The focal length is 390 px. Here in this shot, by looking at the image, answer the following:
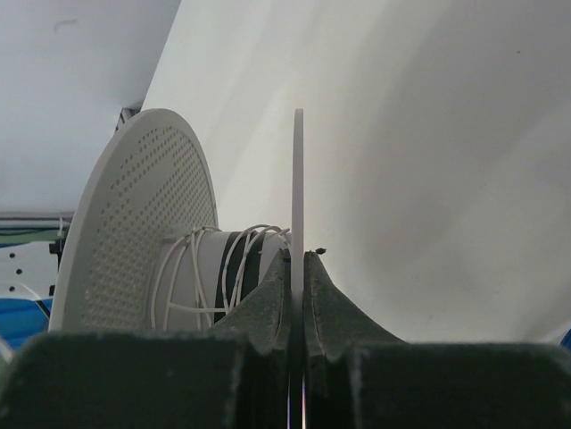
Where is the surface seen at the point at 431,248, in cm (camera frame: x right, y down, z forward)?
(9.9, 2.3, 25.6)

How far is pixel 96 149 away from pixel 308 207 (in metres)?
0.560

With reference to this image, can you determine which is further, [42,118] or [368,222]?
[42,118]

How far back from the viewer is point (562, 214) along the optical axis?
0.652 feet

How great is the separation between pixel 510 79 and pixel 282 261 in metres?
0.189

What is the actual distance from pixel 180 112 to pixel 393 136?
35.5cm

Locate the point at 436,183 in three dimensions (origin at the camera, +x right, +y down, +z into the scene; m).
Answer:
(0.102, -0.021, 0.254)

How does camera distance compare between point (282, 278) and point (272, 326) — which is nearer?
point (272, 326)

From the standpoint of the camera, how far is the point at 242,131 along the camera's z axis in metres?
0.429

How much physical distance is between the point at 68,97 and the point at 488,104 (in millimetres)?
647

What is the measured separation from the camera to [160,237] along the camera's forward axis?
0.168 metres

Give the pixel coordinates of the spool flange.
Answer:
[298,179]

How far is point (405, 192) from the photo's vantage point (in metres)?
0.272

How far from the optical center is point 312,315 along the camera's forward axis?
0.086 m

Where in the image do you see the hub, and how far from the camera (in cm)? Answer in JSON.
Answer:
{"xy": [228, 268], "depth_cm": 17.2}

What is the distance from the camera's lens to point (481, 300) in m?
0.230

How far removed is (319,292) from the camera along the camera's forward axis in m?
0.100

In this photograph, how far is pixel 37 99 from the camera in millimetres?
624

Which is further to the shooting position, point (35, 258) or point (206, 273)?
point (35, 258)
